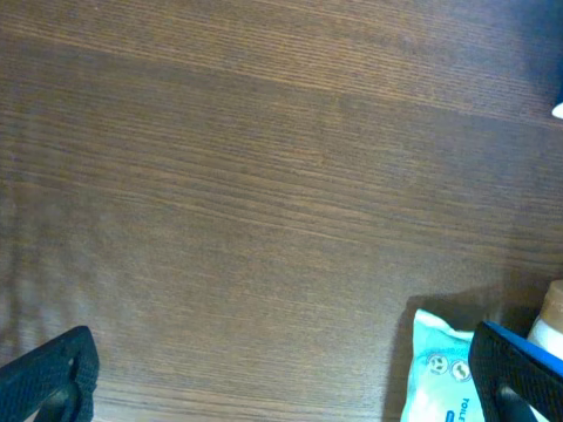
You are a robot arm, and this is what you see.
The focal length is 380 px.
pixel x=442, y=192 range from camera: 28.0 cm
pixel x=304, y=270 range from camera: 28.8 cm
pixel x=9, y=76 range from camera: 28.0 cm
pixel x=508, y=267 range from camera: 28.4 cm
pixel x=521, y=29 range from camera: 26.8 cm
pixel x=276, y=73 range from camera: 27.5 cm
